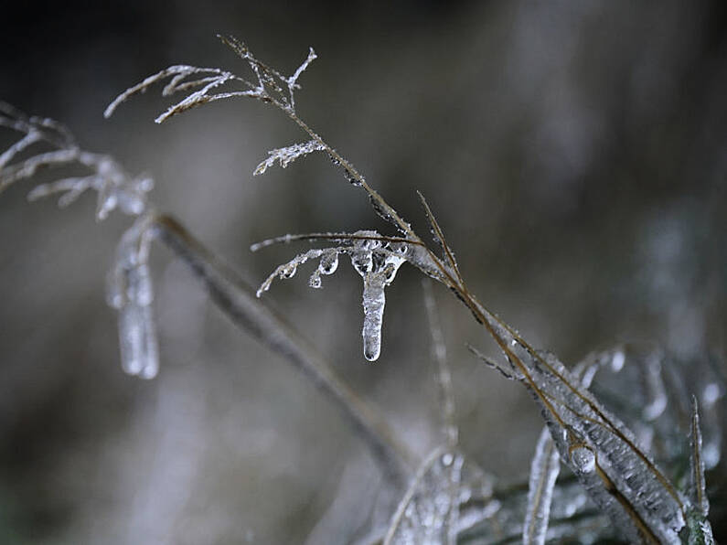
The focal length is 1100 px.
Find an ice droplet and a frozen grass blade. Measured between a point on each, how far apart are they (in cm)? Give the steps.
Ice droplet: pixel (374, 286), depth ~ 16.8 cm
Frozen grass blade: pixel (540, 489), depth ~ 17.8 cm
Difference in the image plane ~ 4.3 cm
Depth difference = 17.8 - 16.8 = 1.0 cm
Straight-line distance = sqrt(difference in the image plane**2 + depth difference**2) = sqrt(4.3**2 + 1.0**2) = 4.4 cm
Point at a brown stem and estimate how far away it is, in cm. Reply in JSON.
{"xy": [286, 347], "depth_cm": 22.3}
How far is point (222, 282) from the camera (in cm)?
21.9
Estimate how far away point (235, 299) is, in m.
0.22
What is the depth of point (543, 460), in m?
0.18
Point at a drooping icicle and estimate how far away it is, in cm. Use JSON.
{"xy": [134, 302], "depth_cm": 22.7}
